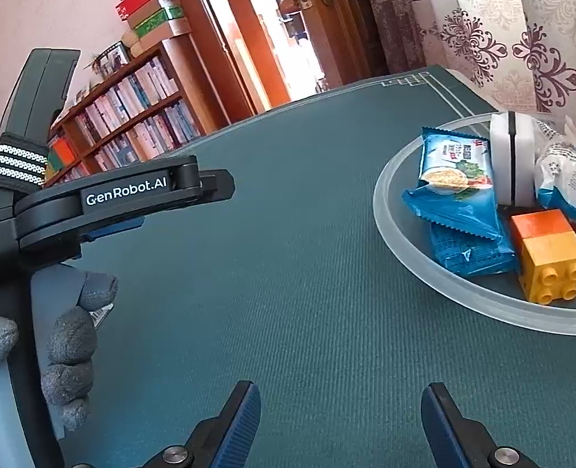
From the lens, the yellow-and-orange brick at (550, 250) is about 5.1 in away.
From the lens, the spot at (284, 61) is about 105.5 in away.
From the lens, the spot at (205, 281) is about 10.9 in away.
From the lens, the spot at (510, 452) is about 2.3 in away.
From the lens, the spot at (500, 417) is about 4.3 in away.
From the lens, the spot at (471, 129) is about 10.0 in away.
